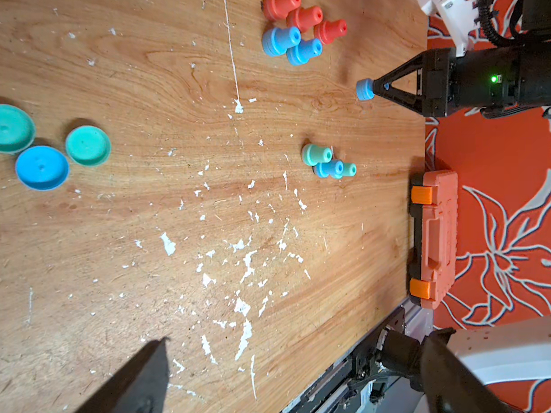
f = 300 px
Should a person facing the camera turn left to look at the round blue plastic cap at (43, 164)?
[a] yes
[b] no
[b]
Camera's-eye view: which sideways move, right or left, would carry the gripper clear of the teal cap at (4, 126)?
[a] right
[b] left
[a]
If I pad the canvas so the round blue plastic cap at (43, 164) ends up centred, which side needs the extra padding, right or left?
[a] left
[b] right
[a]
